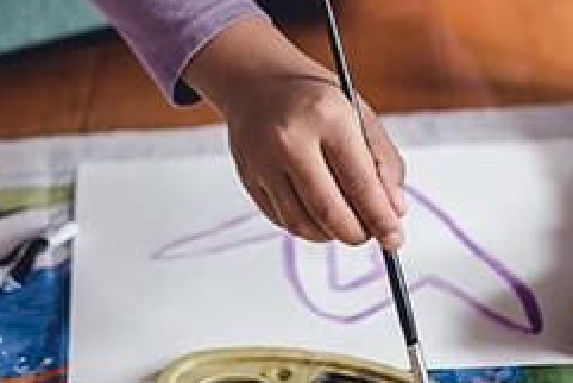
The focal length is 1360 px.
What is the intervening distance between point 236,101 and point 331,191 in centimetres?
7

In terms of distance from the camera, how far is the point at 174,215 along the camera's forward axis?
80 centimetres

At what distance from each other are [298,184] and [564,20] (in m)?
0.50

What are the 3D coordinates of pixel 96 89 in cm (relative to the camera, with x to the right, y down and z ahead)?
(-13, -7, 94)

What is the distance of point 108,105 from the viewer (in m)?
0.92

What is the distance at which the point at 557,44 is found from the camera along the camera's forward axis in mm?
995

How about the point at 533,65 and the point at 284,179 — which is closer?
the point at 284,179

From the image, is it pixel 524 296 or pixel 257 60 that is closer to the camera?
pixel 257 60

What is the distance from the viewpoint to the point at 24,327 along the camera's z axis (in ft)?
2.38

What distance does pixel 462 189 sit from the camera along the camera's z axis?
0.83 m

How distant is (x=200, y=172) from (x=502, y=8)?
1.08 feet

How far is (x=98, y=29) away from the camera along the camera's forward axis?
1.00m

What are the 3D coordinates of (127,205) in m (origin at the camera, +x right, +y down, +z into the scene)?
(-0.09, 0.01, 0.81)

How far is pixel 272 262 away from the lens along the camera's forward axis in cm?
77

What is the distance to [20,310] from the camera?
2.42 feet

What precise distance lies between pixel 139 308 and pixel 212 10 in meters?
0.18

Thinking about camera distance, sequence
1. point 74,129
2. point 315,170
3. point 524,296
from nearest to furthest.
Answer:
1. point 315,170
2. point 524,296
3. point 74,129

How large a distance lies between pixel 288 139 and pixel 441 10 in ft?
1.57

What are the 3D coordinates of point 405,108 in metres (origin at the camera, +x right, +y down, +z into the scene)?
(0.08, -0.06, 0.93)

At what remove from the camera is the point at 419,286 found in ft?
2.49

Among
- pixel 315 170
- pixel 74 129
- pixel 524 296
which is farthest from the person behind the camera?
pixel 74 129

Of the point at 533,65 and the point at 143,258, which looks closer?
the point at 143,258

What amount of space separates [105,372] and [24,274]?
90mm
